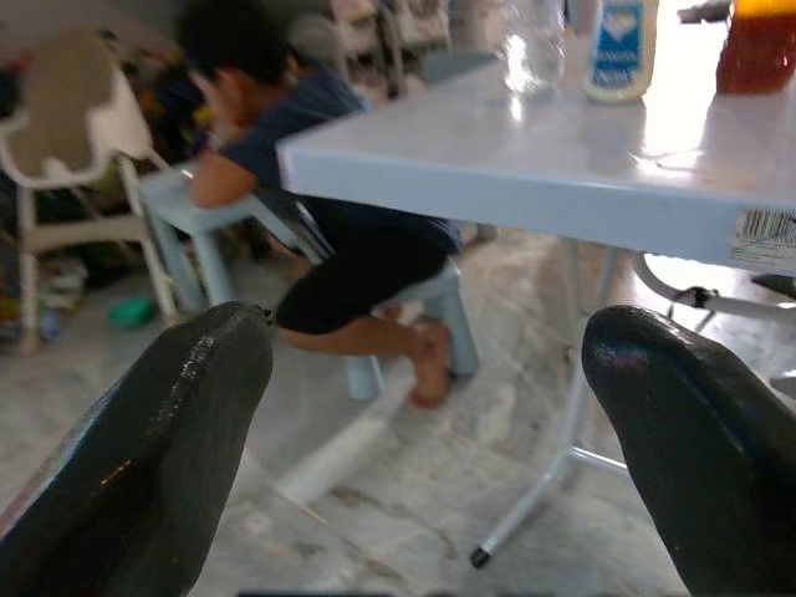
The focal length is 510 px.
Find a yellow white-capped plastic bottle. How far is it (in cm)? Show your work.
Pixel: (626, 30)
Edges: (592, 48), (655, 54)
Apparent span = sqrt((655 - 592)^2 + (54 - 48)^2) = 63 px
Real span: about 5.5 cm
Distance = focal length * real span / apparent span = 510 * 5.5 / 63 = 44.5 cm
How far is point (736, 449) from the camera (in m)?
0.062
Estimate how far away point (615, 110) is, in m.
0.465
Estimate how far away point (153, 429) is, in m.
0.060
